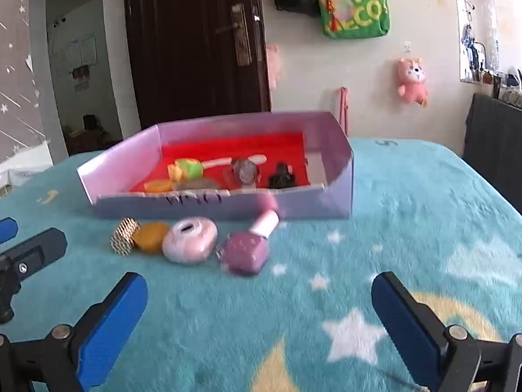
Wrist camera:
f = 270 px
If someone at the camera is told to take the rightmost of the two, which do they pick, the purple bottle at column 246, row 253 or the gold studded cylinder at column 123, row 236?
=> the purple bottle
Which direction should a lid resting on the purple bottle at column 246, row 253 be shifted in the image to cover the orange dome instead, left or right?
=> left
